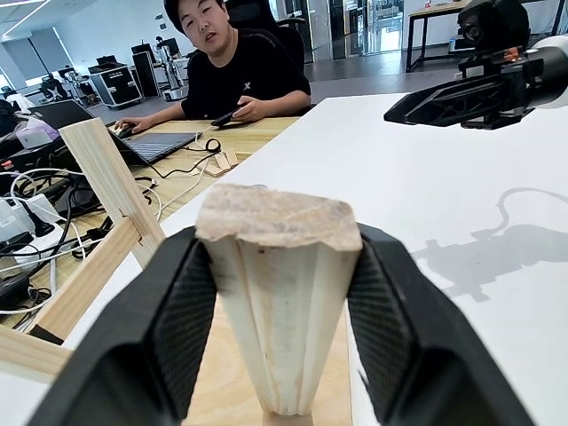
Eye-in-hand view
sensor-to-spot at (517,102) distance - 23.6 cm
range to the spot at (269,248) - 6.8 cm
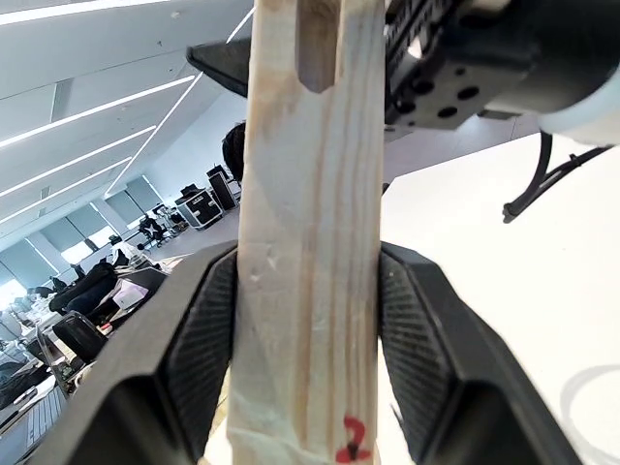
sensor-to-spot at (339,434) distance - 7.6 cm
range to the spot at (436,26) - 7.5 cm
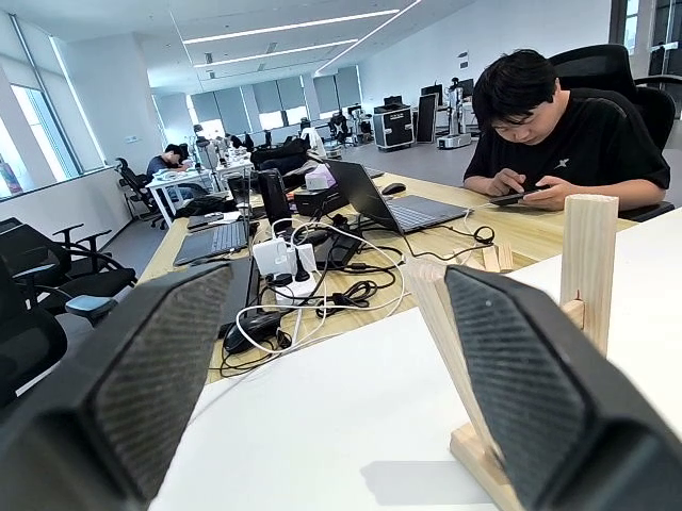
sensor-to-spot at (431,247) distance - 81.4 cm
range to the spot at (557,148) - 91.1 cm
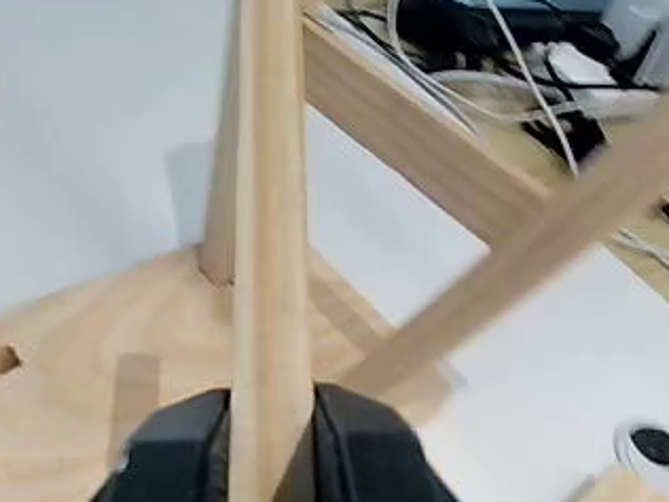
sensor-to-spot at (49,331) distance - 26.5 cm
range to the spot at (100,450) - 23.4 cm
